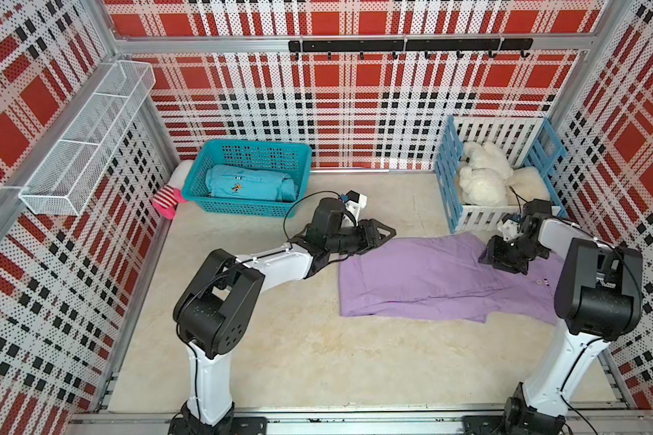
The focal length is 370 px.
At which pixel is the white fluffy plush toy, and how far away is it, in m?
(486, 170), 1.018 m
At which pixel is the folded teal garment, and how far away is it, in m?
(222, 181), 1.100 m
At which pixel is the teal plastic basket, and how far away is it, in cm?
(256, 178), 109.7 cm
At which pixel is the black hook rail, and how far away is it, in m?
(493, 45), 0.900 m
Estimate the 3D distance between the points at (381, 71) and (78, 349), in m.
0.992
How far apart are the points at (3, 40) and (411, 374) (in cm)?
102.1
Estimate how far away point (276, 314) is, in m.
0.925
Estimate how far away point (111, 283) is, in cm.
92.6
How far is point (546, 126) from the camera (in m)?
1.099
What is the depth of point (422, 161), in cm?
126.9
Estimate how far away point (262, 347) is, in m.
0.872
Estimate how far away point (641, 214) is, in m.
0.810
